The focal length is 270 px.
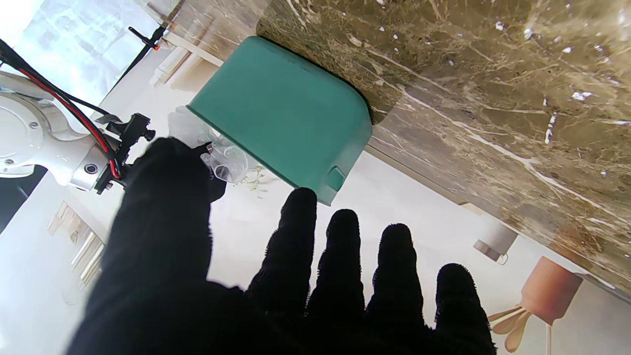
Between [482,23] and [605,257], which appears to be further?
[605,257]

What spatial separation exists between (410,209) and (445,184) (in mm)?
148

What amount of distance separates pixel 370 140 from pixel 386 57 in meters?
0.27

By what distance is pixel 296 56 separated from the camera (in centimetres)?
36.4

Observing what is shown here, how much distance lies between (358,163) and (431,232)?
0.23 meters

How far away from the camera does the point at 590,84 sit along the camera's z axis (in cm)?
14.4

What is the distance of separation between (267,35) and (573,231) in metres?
0.46

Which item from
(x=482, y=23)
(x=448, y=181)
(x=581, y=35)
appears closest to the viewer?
(x=581, y=35)

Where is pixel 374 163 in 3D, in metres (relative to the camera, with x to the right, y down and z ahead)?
(0.135, -0.044, 0.654)

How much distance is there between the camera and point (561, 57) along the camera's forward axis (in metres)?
0.14

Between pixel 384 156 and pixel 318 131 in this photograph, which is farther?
pixel 384 156

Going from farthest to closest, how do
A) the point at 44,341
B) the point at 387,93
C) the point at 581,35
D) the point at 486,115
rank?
the point at 44,341
the point at 387,93
the point at 486,115
the point at 581,35

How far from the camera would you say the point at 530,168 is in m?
0.26

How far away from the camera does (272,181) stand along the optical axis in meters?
0.72

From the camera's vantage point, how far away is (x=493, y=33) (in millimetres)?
156

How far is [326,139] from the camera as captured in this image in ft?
1.11

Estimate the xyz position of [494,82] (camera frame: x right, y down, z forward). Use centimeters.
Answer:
(12.4, -7.0, 19.0)

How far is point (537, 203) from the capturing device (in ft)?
1.03

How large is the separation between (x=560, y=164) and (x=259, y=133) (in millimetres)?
309

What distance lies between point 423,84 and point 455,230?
1.362 feet

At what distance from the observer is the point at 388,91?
30.1 cm

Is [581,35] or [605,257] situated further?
[605,257]

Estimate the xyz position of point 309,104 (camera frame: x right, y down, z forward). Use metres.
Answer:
(-0.012, -0.099, 0.344)
